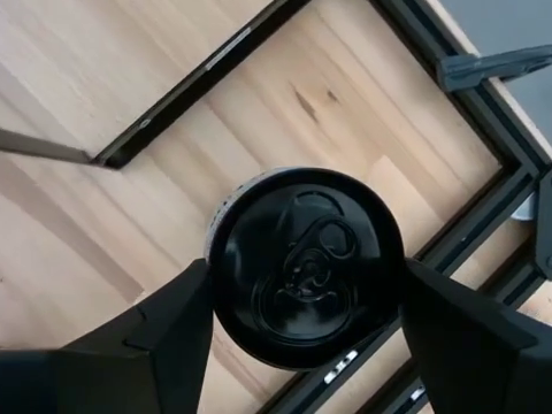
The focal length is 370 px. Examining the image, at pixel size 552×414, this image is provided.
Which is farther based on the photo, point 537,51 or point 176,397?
point 537,51

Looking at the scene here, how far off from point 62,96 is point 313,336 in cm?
18.4

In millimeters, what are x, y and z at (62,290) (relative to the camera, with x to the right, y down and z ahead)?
(-141, 55, 245)

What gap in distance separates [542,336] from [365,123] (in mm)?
226

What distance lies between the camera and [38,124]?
240mm

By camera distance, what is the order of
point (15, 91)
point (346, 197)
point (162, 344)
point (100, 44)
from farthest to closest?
point (15, 91), point (100, 44), point (346, 197), point (162, 344)

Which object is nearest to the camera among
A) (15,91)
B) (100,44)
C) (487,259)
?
(100,44)

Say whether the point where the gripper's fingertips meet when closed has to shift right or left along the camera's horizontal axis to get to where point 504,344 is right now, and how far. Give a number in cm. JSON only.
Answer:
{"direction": "right", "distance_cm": 2.7}

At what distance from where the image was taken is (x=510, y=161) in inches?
10.86

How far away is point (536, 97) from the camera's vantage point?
3.955 ft

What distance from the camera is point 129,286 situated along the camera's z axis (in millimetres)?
251

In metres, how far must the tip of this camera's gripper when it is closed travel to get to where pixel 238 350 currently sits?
0.178

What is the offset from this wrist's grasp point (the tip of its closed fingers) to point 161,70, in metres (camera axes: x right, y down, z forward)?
(-0.074, -0.095, 0.097)

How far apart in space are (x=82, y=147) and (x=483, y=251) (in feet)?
0.918

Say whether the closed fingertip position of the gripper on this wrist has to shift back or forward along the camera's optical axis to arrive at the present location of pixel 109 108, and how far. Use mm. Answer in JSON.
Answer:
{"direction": "forward", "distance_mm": 93}

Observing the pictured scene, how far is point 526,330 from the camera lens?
63mm

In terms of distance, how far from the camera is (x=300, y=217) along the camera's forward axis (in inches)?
4.09

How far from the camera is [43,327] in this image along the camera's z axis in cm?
24.4

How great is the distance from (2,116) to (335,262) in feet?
0.802

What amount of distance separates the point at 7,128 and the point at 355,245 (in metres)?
0.244

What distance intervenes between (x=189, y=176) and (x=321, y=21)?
144 mm

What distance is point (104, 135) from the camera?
20.2cm

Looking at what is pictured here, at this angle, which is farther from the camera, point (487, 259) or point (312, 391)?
point (487, 259)

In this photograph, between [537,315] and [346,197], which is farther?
[537,315]

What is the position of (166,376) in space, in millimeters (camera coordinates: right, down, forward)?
(-19, 30, 65)

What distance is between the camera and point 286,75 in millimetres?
262

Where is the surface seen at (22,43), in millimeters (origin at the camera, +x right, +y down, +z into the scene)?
(-134, -87, 196)
